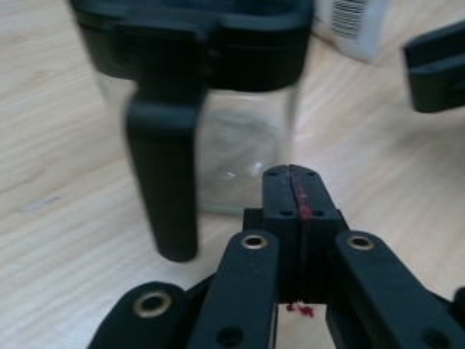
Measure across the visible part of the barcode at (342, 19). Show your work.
Real span ≈ 2.2 cm
Endpoints: (332, 19), (361, 19)
Span in the image = 361 - 332 = 29 px
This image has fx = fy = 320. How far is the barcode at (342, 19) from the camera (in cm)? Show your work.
Depth = focal length × real span / span in the image = 320 × 2.2 / 29 = 24.3 cm
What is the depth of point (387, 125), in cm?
19.8
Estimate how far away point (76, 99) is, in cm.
19.8
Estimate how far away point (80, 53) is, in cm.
23.7
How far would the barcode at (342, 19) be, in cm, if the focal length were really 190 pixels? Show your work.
Depth = focal length × real span / span in the image = 190 × 2.2 / 29 = 14.4 cm
